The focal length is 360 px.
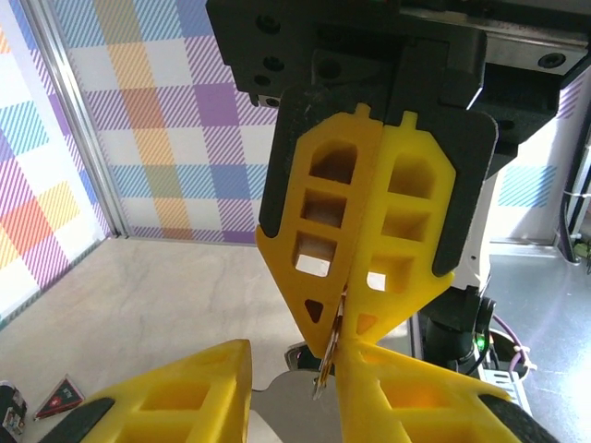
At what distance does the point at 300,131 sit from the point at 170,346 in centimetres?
58.0

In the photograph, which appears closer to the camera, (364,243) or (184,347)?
(364,243)

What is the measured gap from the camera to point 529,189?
69.5 centimetres

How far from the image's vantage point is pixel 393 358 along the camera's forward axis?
7.8cm

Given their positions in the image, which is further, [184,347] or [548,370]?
[184,347]

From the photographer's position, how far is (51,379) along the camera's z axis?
0.55m

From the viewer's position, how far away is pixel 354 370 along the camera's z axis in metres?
0.07

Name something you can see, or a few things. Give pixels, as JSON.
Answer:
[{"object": "flat silvery keyring", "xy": [282, 406]}]

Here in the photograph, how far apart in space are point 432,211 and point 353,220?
1.9 cm

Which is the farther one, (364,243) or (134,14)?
(134,14)

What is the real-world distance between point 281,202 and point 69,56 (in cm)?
90.1

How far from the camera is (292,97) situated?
88 millimetres

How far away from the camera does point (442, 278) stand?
0.289 feet

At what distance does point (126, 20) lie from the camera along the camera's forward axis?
70.8 cm

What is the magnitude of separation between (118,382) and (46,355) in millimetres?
156

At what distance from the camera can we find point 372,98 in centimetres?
8.6

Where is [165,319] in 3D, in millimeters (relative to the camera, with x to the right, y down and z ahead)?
(-221, 172, 640)

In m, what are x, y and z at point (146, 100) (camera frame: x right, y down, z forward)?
(-0.314, -0.268, 0.788)
